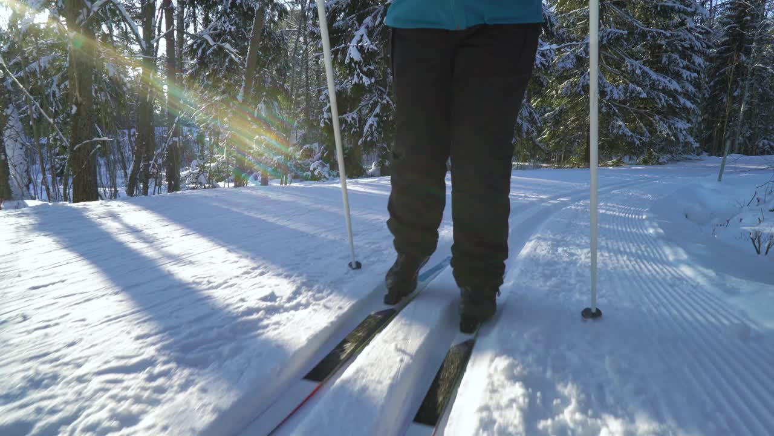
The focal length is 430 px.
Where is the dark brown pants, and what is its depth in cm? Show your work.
Position in the image: (464, 131)
Edge pixels: (459, 284), (464, 31)
Size in the image = sqrt((464 - 459)**2 + (284 - 31)**2) = 253 px
Physical size ~ 78.0 cm
Distance from the camera = focal length * physical size / size in the image = 430 * 78.0 / 253 = 132.6 cm
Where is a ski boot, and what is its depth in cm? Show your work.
Position in the image: (403, 277)
Edge pixels: (387, 303), (416, 256)
Size in the image = sqrt((416 - 387)**2 + (303 - 256)**2) = 55 px
Physical size ~ 18.5 cm
Distance from the camera = focal length * physical size / size in the image = 430 * 18.5 / 55 = 144.6 cm
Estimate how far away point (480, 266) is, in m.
1.284
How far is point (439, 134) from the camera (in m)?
1.392
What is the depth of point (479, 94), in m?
1.274
